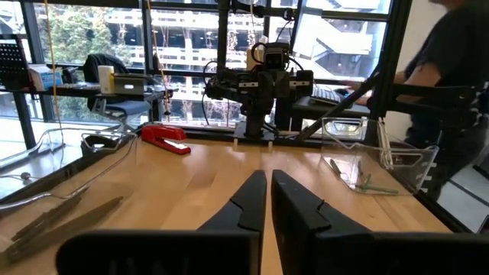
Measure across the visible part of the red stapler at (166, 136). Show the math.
True span ~ 6.6 cm
Opposite edges: (163, 148), (170, 126)
Apparent span = sqrt((170 - 163)**2 + (148 - 126)**2) = 23 px
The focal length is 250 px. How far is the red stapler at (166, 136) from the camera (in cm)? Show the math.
Distance from the camera = focal length * true span / apparent span = 250 * 6.6 / 23 = 71.7 cm
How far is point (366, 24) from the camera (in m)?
2.813
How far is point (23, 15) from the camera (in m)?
2.793
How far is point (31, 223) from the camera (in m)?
0.364
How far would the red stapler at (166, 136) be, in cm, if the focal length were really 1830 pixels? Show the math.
Distance from the camera = focal length * true span / apparent span = 1830 * 6.6 / 23 = 525.1 cm
